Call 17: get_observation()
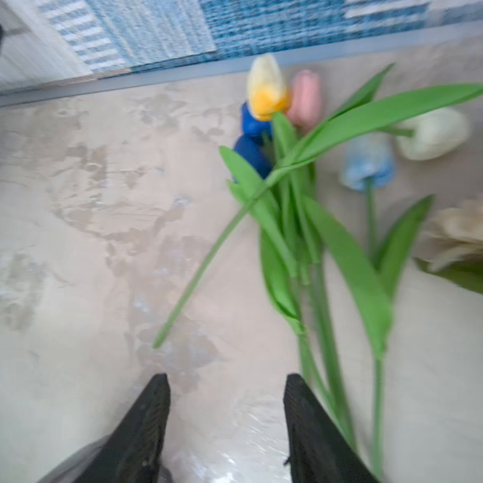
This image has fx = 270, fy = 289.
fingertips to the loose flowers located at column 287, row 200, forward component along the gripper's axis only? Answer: Approx. 13.3 centimeters
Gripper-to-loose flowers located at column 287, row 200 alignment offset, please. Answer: Right by 4.9 centimeters; up by 1.9 centimeters
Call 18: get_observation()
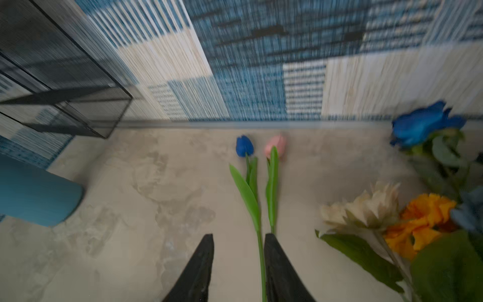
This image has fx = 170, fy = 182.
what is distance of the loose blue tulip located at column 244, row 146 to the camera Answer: Approx. 32.2 centimeters
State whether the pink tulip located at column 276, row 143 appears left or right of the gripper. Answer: Right
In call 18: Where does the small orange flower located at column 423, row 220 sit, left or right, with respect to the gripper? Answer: Right
